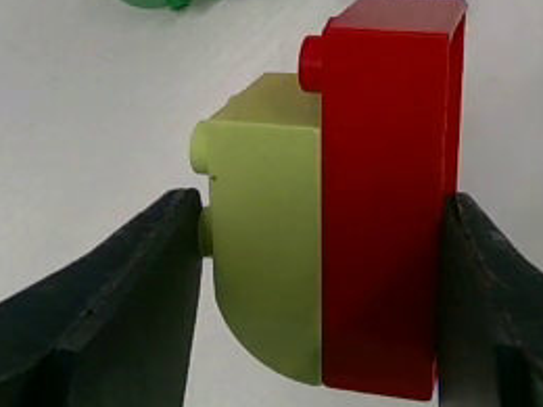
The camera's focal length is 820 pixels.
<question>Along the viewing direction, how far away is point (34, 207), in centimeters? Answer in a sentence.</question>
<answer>The distance from the camera to point (34, 207) comes out to 31.8cm.</answer>
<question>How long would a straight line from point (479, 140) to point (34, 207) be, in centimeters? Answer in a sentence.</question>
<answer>The segment joining point (479, 140) and point (34, 207) has a length of 18.5cm.</answer>
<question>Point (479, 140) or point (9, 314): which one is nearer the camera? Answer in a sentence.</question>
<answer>Between point (9, 314) and point (479, 140), the nearer to the camera turns out to be point (9, 314).</answer>
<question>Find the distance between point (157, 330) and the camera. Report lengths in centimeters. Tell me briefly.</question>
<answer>The estimated depth of point (157, 330) from the camera is 11.9cm.</answer>
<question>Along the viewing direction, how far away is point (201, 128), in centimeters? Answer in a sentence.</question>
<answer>The distance from the camera to point (201, 128) comes out to 13.2cm.</answer>
